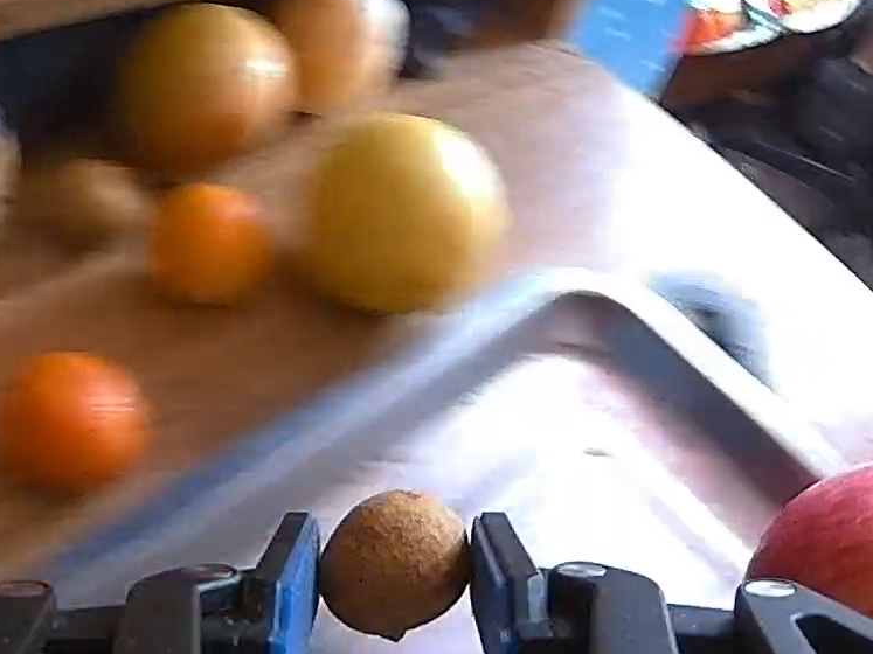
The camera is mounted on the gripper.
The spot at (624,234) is 0 mm above the table.
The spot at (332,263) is 20 mm above the table.
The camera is 187 mm above the table.
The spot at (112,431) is 18 mm above the table.
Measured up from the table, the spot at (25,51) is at 41 mm.
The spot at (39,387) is 25 mm above the table.
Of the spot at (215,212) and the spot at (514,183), the spot at (215,212) is higher.
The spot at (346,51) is 36 mm above the table.
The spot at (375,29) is 41 mm above the table.
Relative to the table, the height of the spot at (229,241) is 23 mm.
